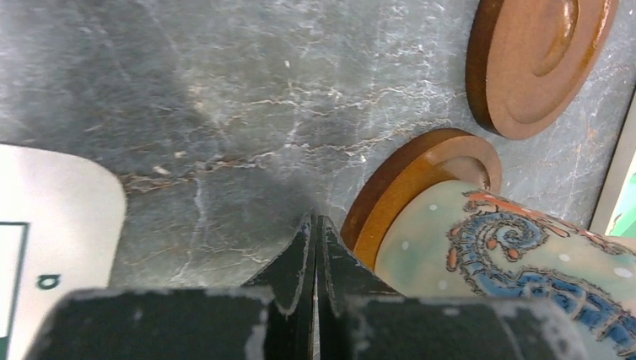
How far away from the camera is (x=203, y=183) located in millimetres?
118

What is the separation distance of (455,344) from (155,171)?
0.325 feet

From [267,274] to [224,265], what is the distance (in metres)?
0.056

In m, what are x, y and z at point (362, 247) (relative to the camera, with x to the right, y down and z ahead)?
(0.020, 0.030, 0.161)

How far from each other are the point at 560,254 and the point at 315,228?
0.277 feet

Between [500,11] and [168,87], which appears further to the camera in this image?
[500,11]

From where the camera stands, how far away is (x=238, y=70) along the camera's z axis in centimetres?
10.9

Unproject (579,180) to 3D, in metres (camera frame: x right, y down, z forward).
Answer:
(0.223, 0.001, 0.306)

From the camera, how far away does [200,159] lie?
11.4cm

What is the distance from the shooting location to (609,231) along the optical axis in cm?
39.7

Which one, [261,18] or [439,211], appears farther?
[439,211]

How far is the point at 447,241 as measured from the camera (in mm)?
145

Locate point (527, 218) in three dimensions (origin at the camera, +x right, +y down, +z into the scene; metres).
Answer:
(0.082, 0.015, 0.142)

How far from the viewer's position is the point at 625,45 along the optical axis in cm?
24.6

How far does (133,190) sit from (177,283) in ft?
0.132

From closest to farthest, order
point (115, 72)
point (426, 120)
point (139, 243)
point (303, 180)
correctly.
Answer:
point (115, 72), point (139, 243), point (303, 180), point (426, 120)

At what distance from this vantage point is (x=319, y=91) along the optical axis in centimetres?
12.8

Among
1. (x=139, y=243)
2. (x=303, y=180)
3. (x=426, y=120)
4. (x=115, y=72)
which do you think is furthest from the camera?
(x=426, y=120)

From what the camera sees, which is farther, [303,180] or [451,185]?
[451,185]

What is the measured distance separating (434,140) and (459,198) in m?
0.028

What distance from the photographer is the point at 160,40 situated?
0.095 m

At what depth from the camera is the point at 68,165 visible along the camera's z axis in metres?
0.094
